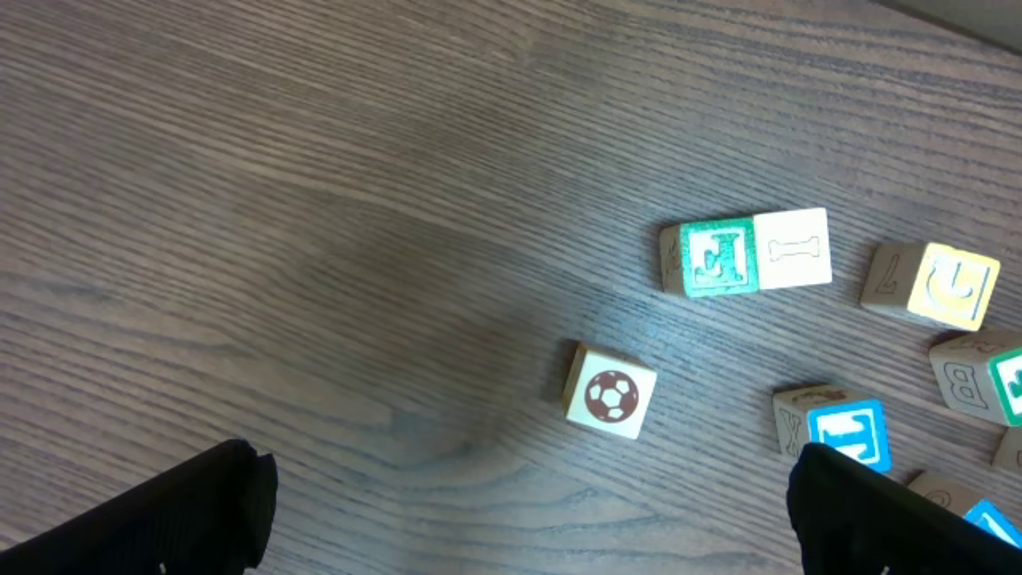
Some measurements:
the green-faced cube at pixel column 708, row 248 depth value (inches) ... 8
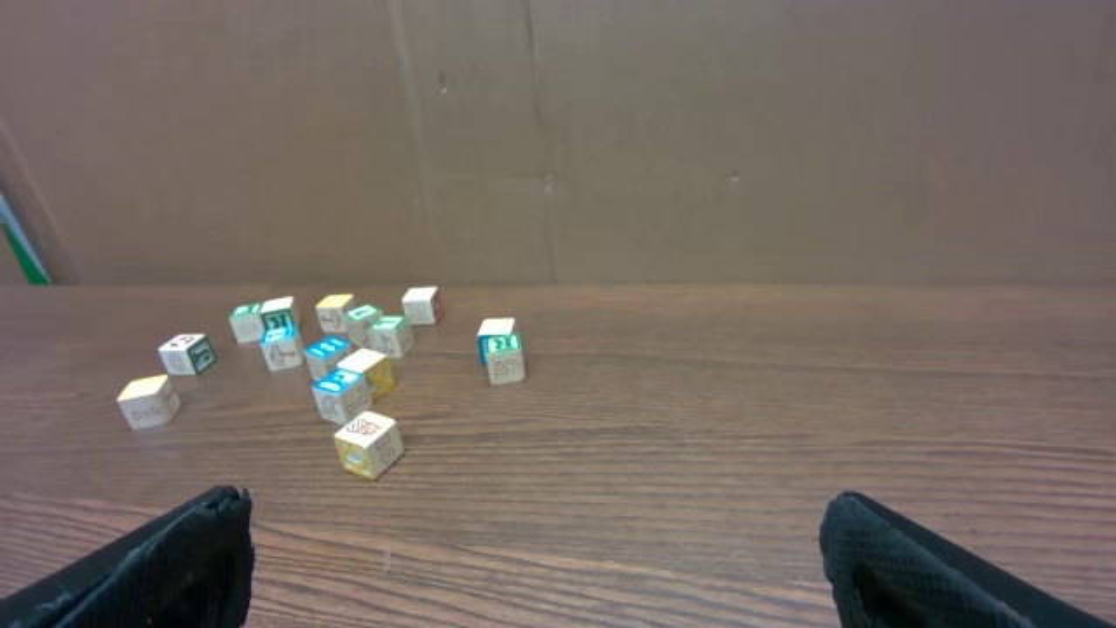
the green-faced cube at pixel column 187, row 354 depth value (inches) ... 21
